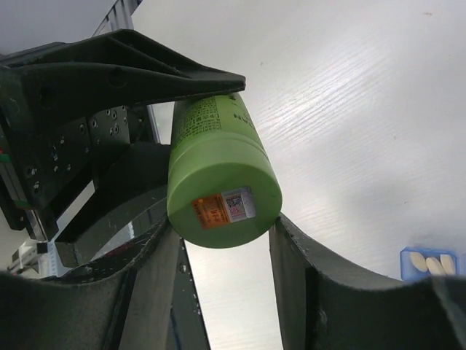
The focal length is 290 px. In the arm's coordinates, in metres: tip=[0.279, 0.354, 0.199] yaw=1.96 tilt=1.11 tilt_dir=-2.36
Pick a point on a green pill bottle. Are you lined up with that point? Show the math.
Green pill bottle: at (223, 197)
Spot straight below the gripper: (335, 212)
Offset right in the image ≈ 0.021 m, ignoring height (the point only appears left of the landing spot because of the viewpoint)
Offset up in the image ≈ 0.009 m
Image right, in the arm's axes = (cos(yaw), sin(yaw)) = (cos(1.96), sin(1.96)) = (-0.379, 0.925)
Image up, in the arm's axes = (-sin(yaw), cos(yaw)) = (-0.925, -0.379)
Move = offset right × image right + offset up × image up = 0.021 × (-0.379, 0.925) + 0.009 × (-0.925, -0.379) = (-0.016, 0.016) m
New position = tip + move = (0.279, 0.354) + (-0.016, 0.016) = (0.263, 0.370) m
Distance to move = √((-0.016)² + 0.016²) = 0.023 m
Lined up (within 0.02 m)? 0.023 ≥ 0.02, so no
